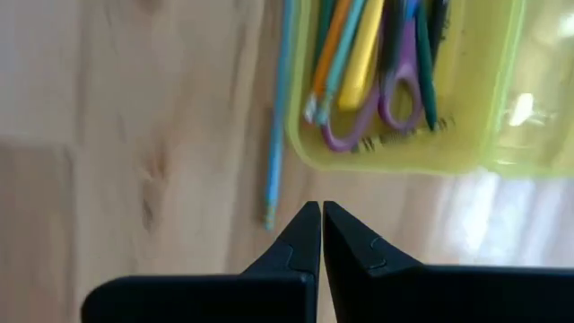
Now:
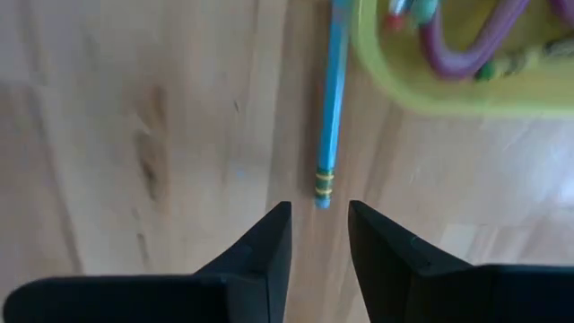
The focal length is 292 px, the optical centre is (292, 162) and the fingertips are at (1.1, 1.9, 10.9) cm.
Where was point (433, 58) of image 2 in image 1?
[328, 141]
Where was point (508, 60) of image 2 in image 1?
[365, 143]
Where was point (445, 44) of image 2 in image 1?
[333, 133]
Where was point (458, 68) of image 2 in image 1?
[341, 146]
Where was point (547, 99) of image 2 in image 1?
[389, 163]
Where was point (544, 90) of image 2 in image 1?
[386, 158]
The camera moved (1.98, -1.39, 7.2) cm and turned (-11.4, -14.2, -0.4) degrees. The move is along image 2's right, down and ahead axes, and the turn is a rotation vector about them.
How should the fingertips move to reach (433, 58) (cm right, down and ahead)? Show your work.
Same point in image 1: (328, 141)
Lens distortion: small, but the point shifts too little to triangulate reliably
Depth by eye ≈ 10.0 cm
Right of the camera = (x − centre x) × depth / focal length = (433 − 292) × 10.0 / 292 = 4.8 cm
Down from the camera = (y − centre y) × depth / focal length = (58 − 162) × 10.0 / 292 = -3.6 cm
From the fingertips = (right, down, depth) − fingertips = (4.8, -3.6, 10.0) − (1.1, 1.9, 10.9) = (3.7, -5.5, -0.9) cm
Would the fingertips close on that exact spot? no
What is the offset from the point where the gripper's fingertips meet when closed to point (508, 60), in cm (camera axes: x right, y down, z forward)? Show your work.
Same point in image 1: (365, 143)
Lens distortion: small
With the camera's turn undone = (365, 143) rotated by (11.4, 14.2, 0.4) degrees = (454, 78)
Shift in x = 454 − 508 = -54 px
Pixels from centre = 454 − 292 = 162 px
Depth = (focal length × move right − pixels from centre × move ahead) / shift = (292 × 1.98 − 162 × 7.2) / (-54) = (578.16 − 1166.4) / (-54) = -588.24 / (-54) = 10.9 cm
Right of the camera = (x − centre x) × depth / focal length = (508 − 292) × 10.9 / 292 = 8.1 cm
Down from the camera = (y − centre y) × depth / focal length = (60 − 162) × 10.9 / 292 = -3.8 cm
From the fingertips = (right, down, depth) − fingertips = (8.1, -3.8, 10.9) − (1.1, 1.9, 10.9) = (7.0, -5.7, 0.0) cm
Would the fingertips close on that exact spot? no
